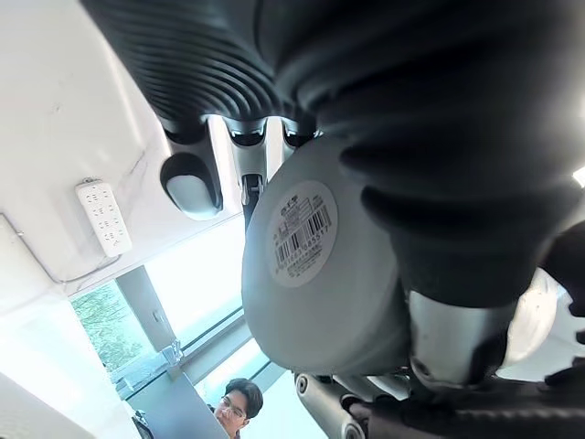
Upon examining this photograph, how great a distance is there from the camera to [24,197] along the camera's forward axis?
2.098 ft

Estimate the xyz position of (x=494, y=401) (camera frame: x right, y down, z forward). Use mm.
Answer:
(70, 62, 100)

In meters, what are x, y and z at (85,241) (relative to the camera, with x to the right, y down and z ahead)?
(-0.601, 0.038, 0.780)

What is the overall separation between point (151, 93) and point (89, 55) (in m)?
0.723

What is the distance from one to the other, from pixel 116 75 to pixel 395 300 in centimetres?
80.2

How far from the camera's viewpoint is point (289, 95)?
0.056m

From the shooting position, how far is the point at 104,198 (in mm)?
757

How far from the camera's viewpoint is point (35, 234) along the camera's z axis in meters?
0.663

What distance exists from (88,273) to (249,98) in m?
0.945

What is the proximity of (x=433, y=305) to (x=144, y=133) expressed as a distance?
85.2cm

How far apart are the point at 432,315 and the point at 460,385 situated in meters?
0.057

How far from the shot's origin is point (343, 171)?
66 millimetres

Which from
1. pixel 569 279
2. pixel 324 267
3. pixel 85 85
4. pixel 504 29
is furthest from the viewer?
pixel 85 85

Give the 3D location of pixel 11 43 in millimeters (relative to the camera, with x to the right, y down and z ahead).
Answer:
(-526, -337, 491)

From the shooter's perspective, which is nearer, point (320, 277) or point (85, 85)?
point (320, 277)

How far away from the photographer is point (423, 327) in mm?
70

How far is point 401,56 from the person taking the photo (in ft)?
0.139

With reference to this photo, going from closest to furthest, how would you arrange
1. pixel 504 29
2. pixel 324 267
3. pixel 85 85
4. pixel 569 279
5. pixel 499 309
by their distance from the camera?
pixel 504 29 → pixel 499 309 → pixel 324 267 → pixel 569 279 → pixel 85 85

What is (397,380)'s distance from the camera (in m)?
0.133

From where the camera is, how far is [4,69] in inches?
19.84

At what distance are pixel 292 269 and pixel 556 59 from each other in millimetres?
103

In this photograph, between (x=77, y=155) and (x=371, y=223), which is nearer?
(x=371, y=223)

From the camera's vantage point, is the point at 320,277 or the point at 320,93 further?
the point at 320,277
